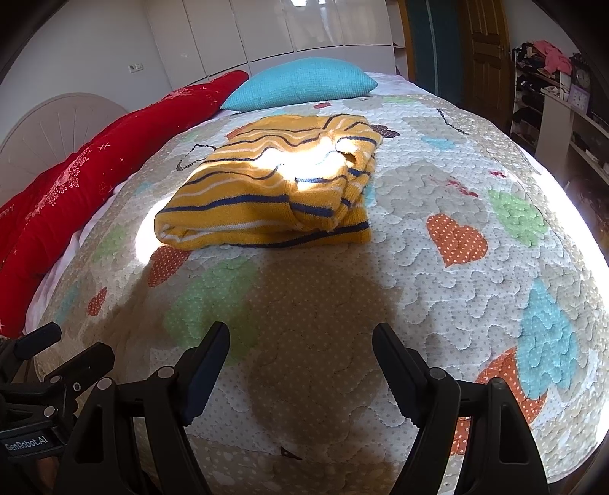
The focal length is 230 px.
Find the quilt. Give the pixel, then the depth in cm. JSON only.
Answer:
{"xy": [419, 305], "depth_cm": 14.1}

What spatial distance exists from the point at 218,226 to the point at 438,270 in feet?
0.57

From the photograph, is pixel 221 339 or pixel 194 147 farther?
pixel 194 147

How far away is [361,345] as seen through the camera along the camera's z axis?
135 millimetres

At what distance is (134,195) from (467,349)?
57.1 centimetres

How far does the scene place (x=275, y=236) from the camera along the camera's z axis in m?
0.18

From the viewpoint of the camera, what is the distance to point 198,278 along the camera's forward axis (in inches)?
7.70

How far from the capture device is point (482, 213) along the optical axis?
176 mm

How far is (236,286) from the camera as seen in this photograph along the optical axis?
0.18 metres

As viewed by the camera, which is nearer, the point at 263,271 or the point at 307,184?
the point at 307,184

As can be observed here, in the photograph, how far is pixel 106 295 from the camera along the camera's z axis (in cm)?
21.1

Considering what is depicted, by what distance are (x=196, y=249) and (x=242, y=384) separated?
144 millimetres

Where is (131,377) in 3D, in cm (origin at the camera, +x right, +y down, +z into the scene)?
(-14.2, 9.7, 14.1)

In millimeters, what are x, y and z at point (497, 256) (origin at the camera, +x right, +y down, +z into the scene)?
(165, -5, 144)

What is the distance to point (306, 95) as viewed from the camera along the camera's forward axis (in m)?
0.52

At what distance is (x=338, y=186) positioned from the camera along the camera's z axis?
0.499ft

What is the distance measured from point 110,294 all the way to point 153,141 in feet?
1.93
